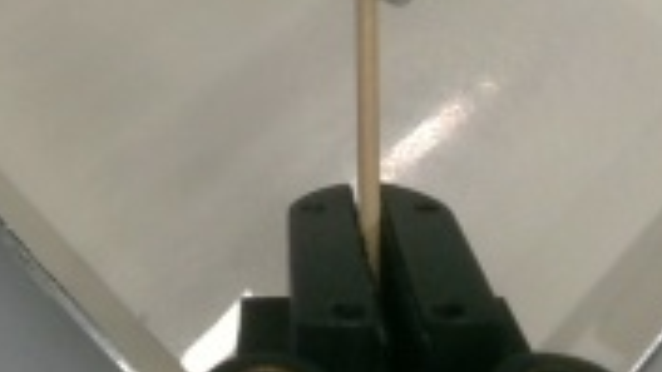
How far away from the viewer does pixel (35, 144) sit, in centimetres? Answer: 14.9 centimeters
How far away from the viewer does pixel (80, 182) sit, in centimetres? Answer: 14.7 centimeters
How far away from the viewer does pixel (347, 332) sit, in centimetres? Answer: 7.7 centimeters
